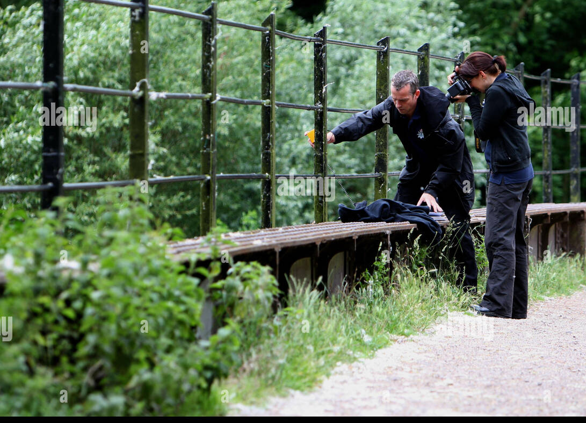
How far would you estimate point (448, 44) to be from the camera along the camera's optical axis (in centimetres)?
3270

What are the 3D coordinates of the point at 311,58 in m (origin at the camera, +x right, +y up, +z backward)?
(0.35, 2.96, -32.84)

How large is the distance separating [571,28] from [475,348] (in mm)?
32482

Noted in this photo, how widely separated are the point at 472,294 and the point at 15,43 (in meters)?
14.4

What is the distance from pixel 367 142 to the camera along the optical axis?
31631mm

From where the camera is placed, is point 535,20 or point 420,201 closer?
point 420,201

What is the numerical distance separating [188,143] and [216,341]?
906 inches

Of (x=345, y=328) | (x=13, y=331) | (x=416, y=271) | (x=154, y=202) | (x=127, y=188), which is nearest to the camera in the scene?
(x=13, y=331)

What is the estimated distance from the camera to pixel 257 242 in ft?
31.4

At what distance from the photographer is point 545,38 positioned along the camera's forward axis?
4117 centimetres

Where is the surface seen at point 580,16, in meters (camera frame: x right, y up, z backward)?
(7.07, 4.79, -41.60)

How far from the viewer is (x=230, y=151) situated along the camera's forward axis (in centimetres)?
3196

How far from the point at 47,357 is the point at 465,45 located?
19.4 meters

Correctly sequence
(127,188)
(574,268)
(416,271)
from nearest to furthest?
(127,188) < (416,271) < (574,268)

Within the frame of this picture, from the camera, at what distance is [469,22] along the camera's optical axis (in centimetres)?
4044

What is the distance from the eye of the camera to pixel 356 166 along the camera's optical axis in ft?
103

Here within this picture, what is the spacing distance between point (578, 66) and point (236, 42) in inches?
439

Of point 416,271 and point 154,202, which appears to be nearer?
point 416,271

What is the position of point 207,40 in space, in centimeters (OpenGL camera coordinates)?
(-55, 111, -1099)

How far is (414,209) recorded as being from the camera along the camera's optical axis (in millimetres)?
13251

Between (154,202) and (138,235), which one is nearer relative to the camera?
(138,235)

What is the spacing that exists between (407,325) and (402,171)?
303 centimetres

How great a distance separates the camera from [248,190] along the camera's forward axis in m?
32.4
